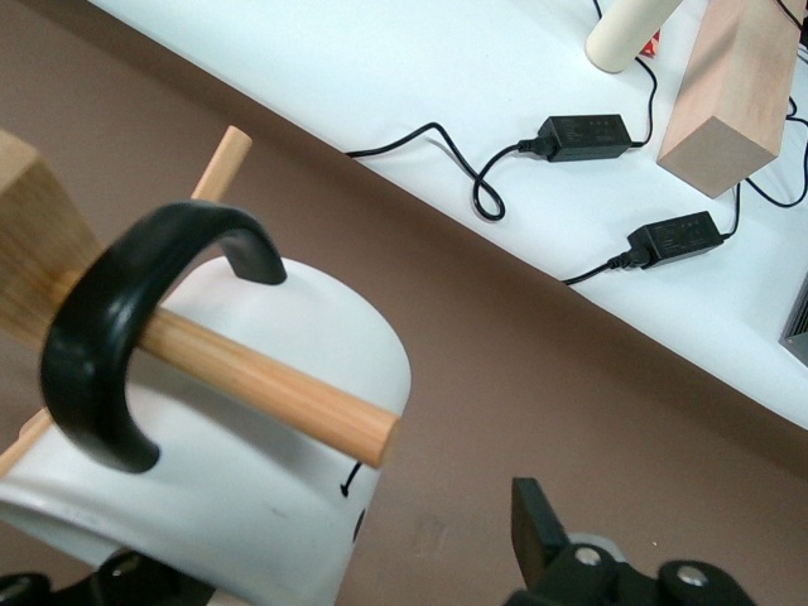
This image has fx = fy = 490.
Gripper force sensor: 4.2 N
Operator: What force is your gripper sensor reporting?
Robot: The gripper force sensor reads 4.2 N.
Operator: Could you work out the full three-part move from my fingertips to the cup at (253,428)? Answer in a sentence.
Robot: Shift 2.5 centimeters to the left, 3.9 centimeters up and 4.9 centimeters back.
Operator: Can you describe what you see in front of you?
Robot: A white mug with a black handle is by a rack of wooden pegs, with black power adapters and cables on a white surface and black gripper parts at the bottom edge.
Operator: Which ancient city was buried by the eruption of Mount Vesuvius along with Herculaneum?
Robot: Pompeii
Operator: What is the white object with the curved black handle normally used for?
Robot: Holding drinks
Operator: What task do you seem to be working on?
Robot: Hanging a mug on a rack, or taking it off
